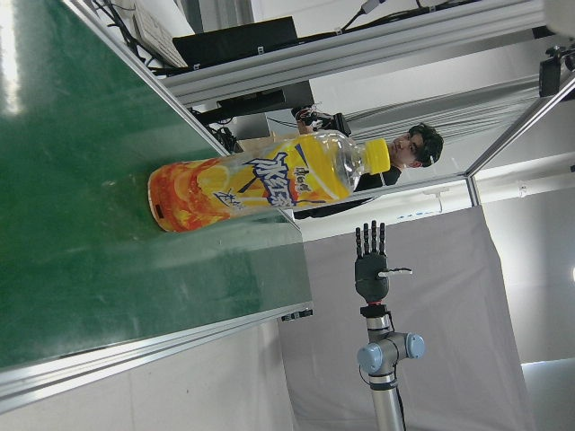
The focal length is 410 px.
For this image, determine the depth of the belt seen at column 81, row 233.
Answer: Its depth is about 26.8 centimetres.
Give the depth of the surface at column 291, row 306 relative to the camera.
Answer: I'd say 105.2 centimetres.
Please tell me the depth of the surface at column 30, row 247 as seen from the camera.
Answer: Estimated at 22.4 centimetres.
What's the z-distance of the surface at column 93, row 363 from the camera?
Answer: Estimated at 26.1 centimetres.
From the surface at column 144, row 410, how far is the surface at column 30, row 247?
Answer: Close to 54.8 centimetres.
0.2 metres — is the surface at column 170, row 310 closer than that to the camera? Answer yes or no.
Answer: No.
